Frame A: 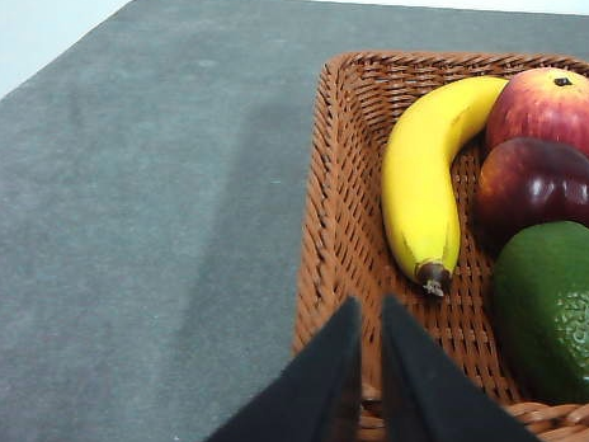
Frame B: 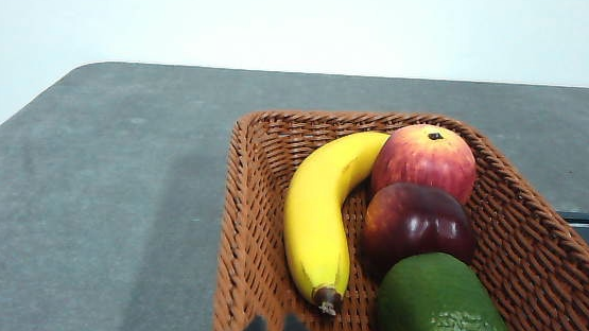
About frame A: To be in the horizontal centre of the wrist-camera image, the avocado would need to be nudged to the left.
